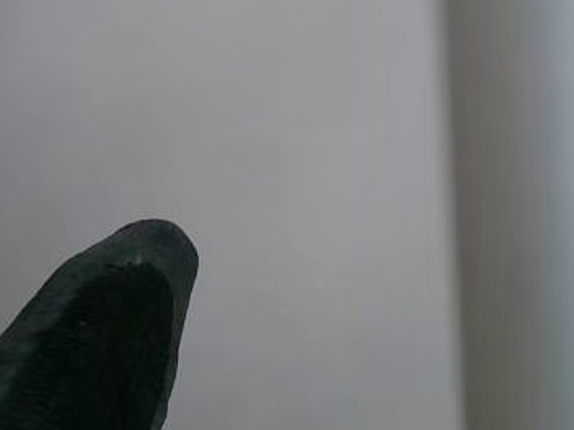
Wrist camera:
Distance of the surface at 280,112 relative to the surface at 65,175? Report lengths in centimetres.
roughly 28.3 cm
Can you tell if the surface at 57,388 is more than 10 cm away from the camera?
no
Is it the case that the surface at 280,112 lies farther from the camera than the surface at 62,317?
yes
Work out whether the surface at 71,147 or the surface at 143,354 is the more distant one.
the surface at 71,147
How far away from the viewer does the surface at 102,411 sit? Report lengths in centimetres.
roughly 7.2 cm
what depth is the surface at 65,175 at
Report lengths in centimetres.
roughly 87.0 cm
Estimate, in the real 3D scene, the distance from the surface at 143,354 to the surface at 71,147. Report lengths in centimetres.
roughly 84.4 cm
